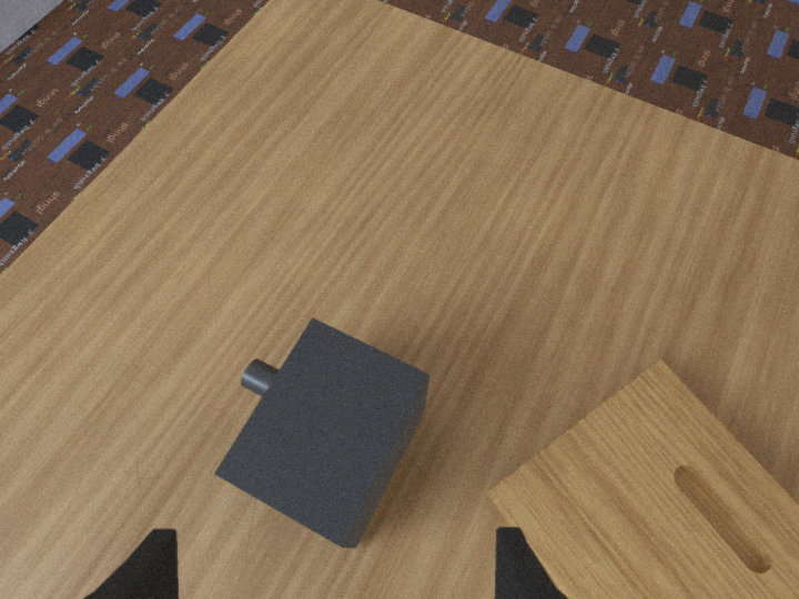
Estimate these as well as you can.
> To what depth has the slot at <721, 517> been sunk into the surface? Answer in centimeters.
0.7
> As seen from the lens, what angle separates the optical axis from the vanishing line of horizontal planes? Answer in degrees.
65
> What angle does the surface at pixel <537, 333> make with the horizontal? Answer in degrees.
0
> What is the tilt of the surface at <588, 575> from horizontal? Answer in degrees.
0
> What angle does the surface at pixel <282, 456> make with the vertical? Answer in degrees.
90
